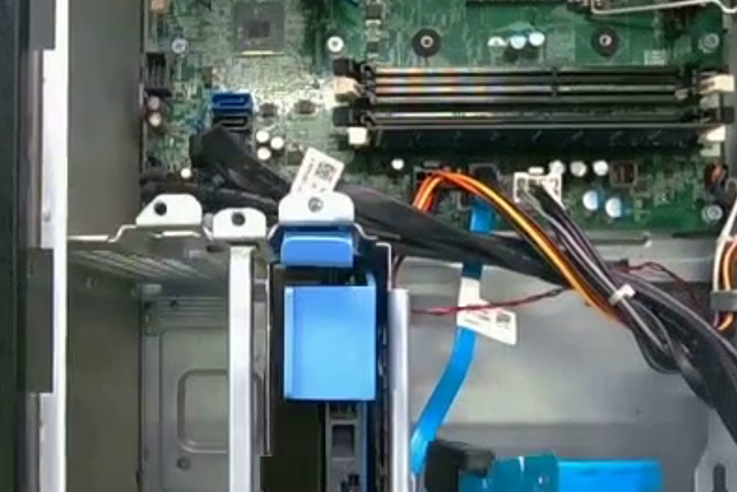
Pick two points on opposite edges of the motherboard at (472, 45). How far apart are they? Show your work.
Real span ≈ 24.6 cm
Opposite edges: (146, 45), (724, 45)
Span in the image = 724 - 146 = 578 px
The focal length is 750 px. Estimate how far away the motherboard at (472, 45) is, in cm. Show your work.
Depth = focal length * real span / span in the image = 750 * 24.6 / 578 = 31.9 cm
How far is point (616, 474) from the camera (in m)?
0.198
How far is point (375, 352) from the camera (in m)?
0.177
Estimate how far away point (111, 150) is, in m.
0.265
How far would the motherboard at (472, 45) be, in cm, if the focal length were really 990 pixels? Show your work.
Depth = focal length * real span / span in the image = 990 * 24.6 / 578 = 42.1 cm
